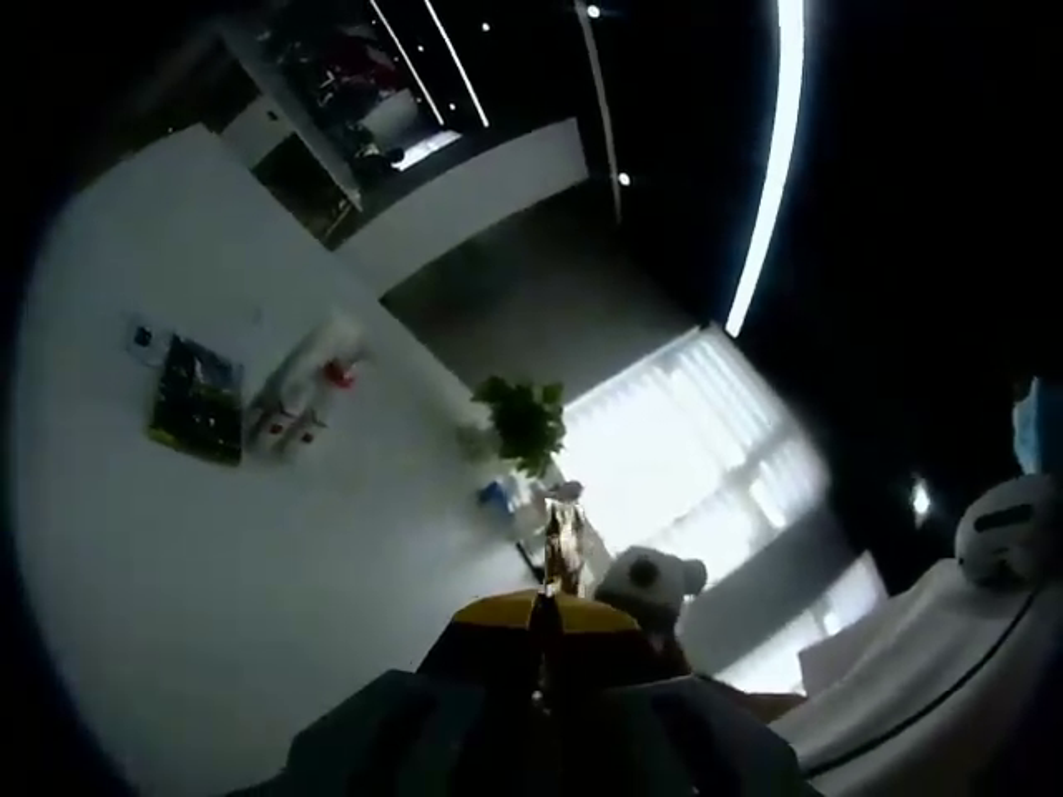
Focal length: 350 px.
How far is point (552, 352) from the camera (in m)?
2.824
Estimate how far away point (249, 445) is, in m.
0.299
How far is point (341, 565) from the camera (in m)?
0.352
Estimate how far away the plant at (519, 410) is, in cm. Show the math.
True span ~ 27.3 cm
Endpoints: (514, 458), (523, 382)
Span in pixels = sqrt((523 - 514)**2 + (458 - 382)**2) = 77 px
Distance from the camera = focal length * true span / span in pixels = 350 * 27.3 / 77 = 124.1 cm
